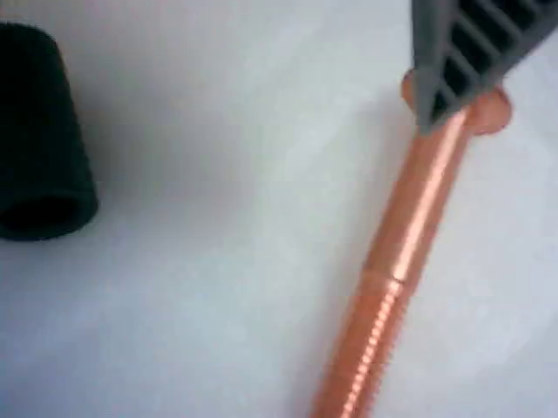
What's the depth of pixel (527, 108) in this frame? 149 millimeters
